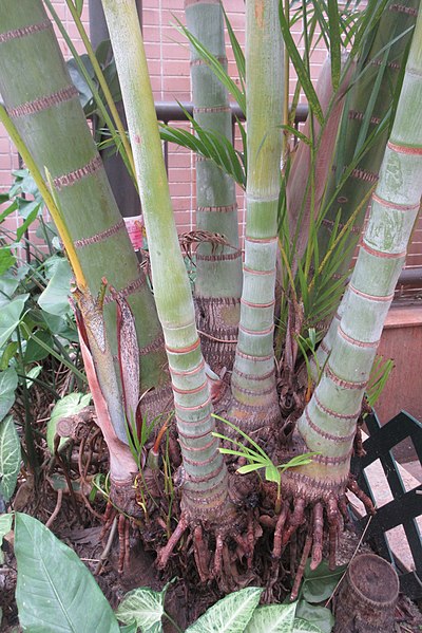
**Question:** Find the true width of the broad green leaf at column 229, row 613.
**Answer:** 5.8 cm

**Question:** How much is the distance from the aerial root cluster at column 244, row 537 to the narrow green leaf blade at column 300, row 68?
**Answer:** 80.0 cm

